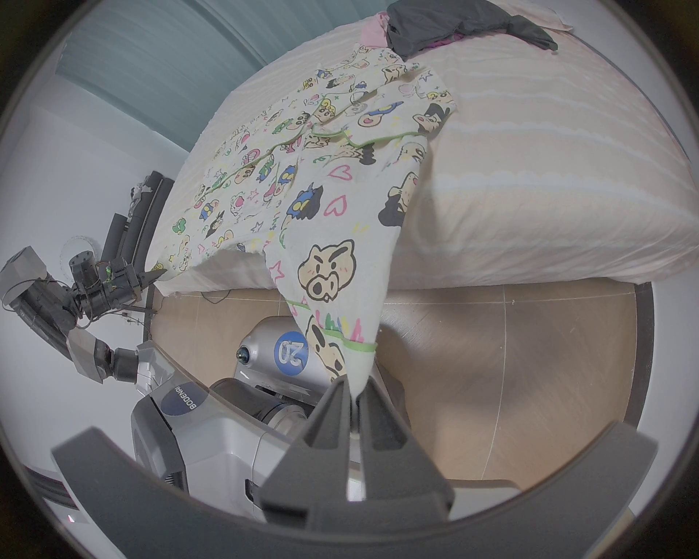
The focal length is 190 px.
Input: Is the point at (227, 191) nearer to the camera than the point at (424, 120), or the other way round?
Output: the point at (424, 120)
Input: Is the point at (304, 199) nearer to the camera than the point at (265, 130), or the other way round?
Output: the point at (304, 199)
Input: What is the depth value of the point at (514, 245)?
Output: 0.159 m
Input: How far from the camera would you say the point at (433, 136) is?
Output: 0.164 m
